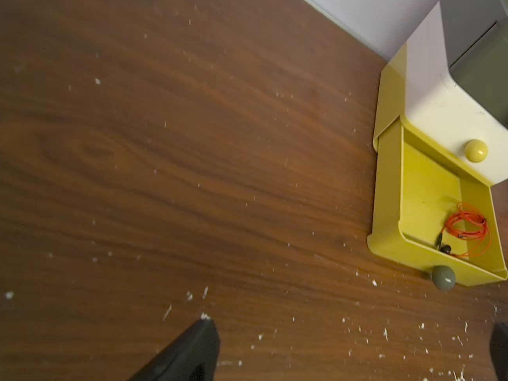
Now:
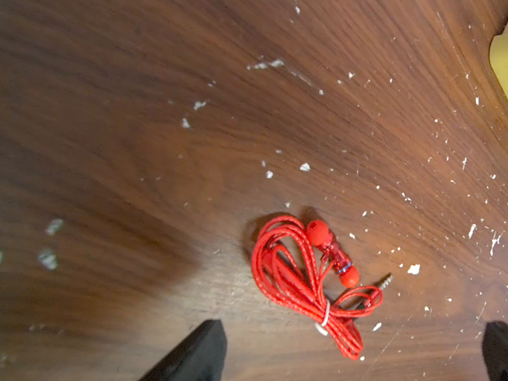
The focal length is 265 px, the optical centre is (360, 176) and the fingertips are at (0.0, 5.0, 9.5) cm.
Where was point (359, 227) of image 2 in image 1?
out of view
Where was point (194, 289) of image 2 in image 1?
out of view
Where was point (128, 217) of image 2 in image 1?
out of view
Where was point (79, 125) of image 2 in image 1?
out of view
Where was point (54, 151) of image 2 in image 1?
out of view
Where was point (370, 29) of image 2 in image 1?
[266, 299]
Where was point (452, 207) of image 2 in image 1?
[391, 378]
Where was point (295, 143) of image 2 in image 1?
out of view
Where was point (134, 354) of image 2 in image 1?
out of view
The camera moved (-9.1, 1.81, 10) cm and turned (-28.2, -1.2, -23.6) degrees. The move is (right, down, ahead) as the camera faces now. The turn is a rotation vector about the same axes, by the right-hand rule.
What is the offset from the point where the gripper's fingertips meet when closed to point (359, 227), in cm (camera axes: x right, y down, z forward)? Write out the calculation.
Same point in image 1: out of view, so can't triangulate
Depth ≈ 16.5 cm
Right of the camera ≈ -0.1 cm
Down from the camera ≈ 2.9 cm
From the fingertips = (right, down, depth) − fingertips = (-0.1, 2.9, 16.5) − (0.0, 5.0, 9.5) = (-0.1, -2.1, 7.0) cm
Between the fingers? no
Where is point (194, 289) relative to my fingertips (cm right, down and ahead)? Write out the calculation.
Same point in image 1: out of view, so can't triangulate
Depth ≈ 11.1 cm
Right of the camera ≈ -7.0 cm
Down from the camera ≈ 4.4 cm
From the fingertips = (right, down, depth) − fingertips = (-7.0, 4.4, 11.1) − (0.0, 5.0, 9.5) = (-7.0, -0.6, 1.6) cm
Between the fingers? no
